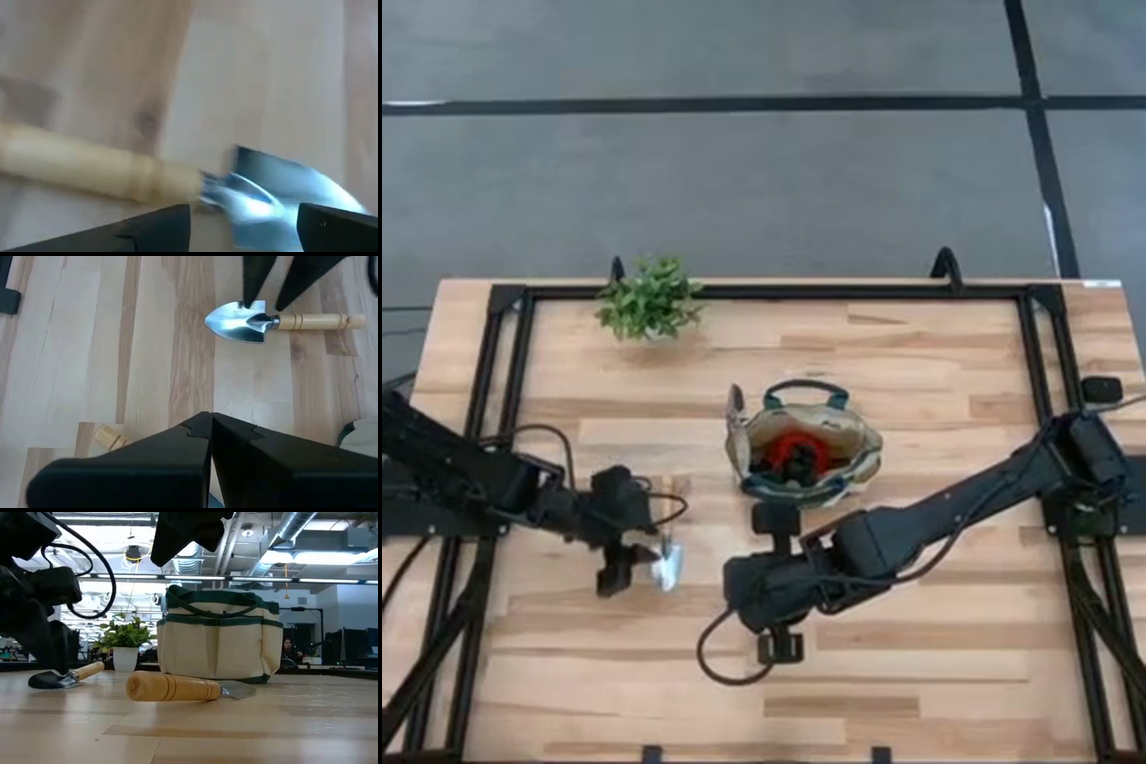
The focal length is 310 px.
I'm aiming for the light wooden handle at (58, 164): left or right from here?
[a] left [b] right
a
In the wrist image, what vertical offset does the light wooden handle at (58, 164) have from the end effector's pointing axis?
18 mm up
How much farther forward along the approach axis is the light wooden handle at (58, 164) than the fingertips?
8 mm
